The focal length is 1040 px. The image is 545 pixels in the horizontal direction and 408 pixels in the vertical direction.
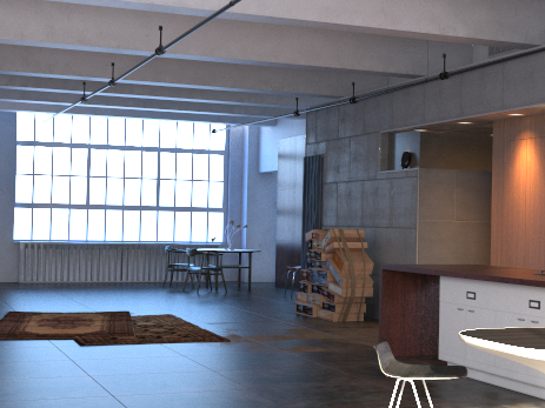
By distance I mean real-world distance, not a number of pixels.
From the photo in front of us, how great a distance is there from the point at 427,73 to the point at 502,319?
5.52m

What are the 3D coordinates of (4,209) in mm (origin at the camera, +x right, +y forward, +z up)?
(-5581, 22586, -124)

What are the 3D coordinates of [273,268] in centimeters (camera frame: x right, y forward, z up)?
(4, 2405, -149)

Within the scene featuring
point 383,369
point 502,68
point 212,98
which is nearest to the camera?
point 383,369

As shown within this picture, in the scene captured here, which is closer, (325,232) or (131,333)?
(131,333)

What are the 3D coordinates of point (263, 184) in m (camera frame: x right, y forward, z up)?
(-0.20, 23.98, 0.46)

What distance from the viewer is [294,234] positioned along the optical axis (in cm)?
2141

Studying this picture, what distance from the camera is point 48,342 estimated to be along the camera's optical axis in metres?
11.8

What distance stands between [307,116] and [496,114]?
6.10 meters

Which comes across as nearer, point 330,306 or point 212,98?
point 330,306

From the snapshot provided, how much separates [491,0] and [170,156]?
1329 cm

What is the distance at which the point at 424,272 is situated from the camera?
9.84 m

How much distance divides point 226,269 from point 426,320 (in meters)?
13.5

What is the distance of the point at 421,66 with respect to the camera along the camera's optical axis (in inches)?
567

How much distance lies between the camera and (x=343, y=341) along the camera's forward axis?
12.1 metres

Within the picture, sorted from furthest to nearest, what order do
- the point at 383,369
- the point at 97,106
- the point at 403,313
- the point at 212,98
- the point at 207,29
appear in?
1. the point at 97,106
2. the point at 212,98
3. the point at 207,29
4. the point at 403,313
5. the point at 383,369

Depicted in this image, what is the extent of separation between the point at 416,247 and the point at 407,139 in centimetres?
160

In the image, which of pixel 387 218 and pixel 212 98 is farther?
pixel 212 98

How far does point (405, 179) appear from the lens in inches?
561

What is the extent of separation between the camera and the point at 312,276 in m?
15.5

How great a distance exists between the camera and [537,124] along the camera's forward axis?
39.4ft

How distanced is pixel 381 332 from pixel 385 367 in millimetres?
6025

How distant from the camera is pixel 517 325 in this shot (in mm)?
8470
